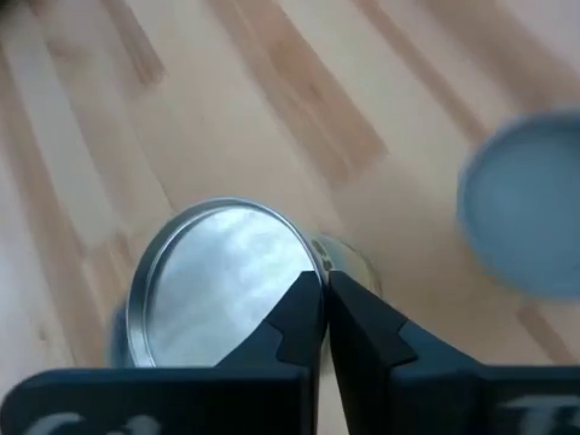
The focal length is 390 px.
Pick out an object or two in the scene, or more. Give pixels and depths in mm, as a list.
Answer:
- silver-lidded can [213,280]: 126 mm

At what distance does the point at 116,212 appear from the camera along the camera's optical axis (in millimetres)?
279

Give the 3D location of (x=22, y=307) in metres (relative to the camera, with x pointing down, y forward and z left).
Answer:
(0.070, 0.301, 0.209)

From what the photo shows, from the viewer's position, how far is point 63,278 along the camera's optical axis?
28.8 cm

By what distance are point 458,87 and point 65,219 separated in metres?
0.284

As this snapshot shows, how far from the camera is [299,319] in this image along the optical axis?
0.075 metres

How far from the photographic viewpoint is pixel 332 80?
0.229 metres

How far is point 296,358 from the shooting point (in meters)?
0.060

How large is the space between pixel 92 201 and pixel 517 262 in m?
0.275

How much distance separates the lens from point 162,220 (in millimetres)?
261

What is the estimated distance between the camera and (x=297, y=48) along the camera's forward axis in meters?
0.242

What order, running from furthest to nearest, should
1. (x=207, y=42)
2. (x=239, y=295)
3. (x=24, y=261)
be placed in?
(x=24, y=261) > (x=207, y=42) > (x=239, y=295)

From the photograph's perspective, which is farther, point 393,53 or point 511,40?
point 393,53

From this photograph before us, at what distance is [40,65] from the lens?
0.339 m

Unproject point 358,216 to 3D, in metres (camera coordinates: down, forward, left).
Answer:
(0.000, 0.212, -0.037)

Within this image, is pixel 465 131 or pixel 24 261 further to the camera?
pixel 24 261

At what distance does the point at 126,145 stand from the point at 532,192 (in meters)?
0.256

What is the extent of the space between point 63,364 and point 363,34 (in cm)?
29.8
